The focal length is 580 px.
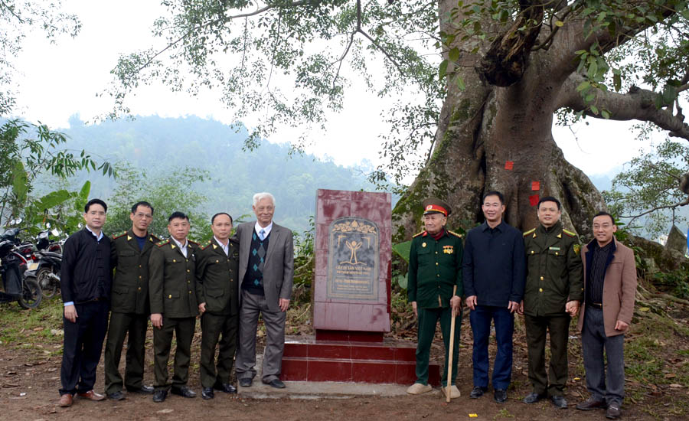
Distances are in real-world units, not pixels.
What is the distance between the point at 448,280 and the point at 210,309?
1995 millimetres

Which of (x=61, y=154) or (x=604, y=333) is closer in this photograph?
(x=604, y=333)

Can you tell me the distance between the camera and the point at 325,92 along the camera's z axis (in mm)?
12086

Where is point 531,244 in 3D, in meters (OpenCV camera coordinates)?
(1.53, 0.28, 4.74)

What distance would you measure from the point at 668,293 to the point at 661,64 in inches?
198

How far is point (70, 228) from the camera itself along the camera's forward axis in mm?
9914

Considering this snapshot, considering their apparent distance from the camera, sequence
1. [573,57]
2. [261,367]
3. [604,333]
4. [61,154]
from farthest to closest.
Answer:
1. [61,154]
2. [573,57]
3. [261,367]
4. [604,333]

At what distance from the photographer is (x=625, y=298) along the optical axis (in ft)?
14.2

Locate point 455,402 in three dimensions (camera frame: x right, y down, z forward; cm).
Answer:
(90, 155, 471)

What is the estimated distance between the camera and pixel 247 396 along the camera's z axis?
4.76m

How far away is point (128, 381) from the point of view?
477 centimetres

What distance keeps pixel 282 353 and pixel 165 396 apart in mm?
1023

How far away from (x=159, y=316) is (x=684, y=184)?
9.50m

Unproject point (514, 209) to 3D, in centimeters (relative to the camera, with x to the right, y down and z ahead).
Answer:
(231, -2, 791)

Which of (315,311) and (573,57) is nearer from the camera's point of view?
(315,311)

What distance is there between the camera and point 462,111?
859cm

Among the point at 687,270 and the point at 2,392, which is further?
the point at 687,270

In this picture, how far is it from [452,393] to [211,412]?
6.34 ft

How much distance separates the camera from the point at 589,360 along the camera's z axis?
4543 millimetres

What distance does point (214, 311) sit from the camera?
4809mm

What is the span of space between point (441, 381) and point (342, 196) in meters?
1.94

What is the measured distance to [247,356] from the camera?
4957 mm

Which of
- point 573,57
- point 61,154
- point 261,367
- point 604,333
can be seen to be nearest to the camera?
point 604,333
